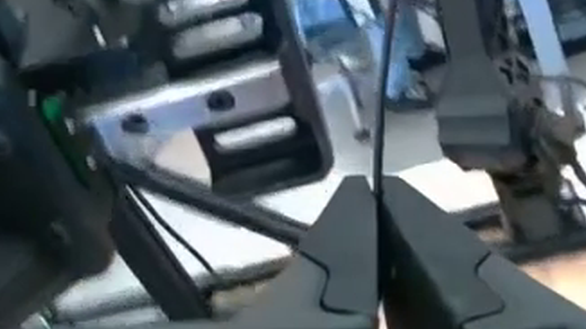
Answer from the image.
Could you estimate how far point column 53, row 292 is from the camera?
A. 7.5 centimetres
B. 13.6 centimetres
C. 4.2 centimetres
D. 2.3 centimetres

B

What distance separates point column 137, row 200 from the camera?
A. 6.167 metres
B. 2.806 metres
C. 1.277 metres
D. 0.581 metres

D

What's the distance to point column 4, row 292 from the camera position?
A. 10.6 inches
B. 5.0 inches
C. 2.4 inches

B

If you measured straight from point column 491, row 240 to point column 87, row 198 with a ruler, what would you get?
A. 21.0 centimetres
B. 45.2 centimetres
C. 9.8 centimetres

B

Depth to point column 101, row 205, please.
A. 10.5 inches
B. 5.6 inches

B

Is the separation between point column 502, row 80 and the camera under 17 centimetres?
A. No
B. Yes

A

